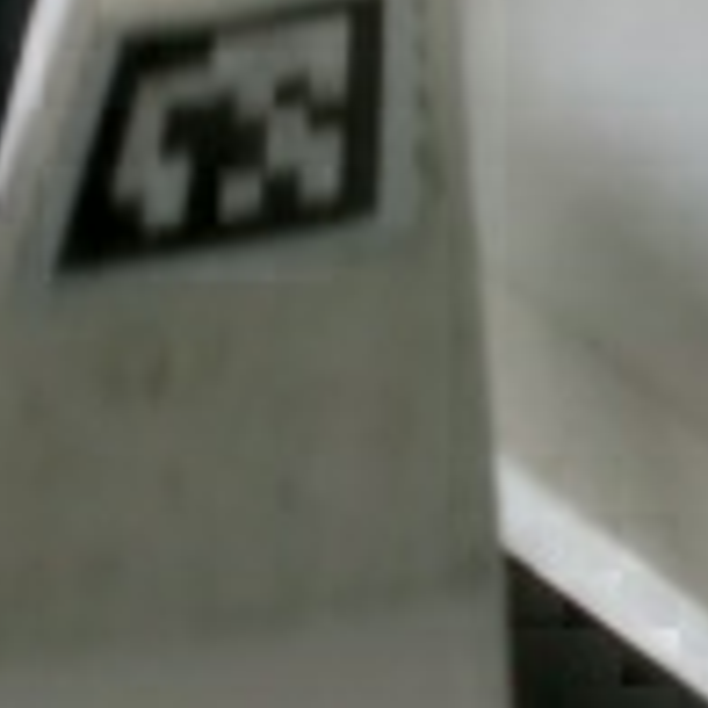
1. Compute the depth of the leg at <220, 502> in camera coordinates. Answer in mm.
56
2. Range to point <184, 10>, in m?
0.087
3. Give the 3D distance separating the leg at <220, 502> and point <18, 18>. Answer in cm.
10.3
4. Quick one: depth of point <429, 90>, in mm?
76
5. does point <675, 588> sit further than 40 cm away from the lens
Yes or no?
no
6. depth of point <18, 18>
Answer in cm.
14.8
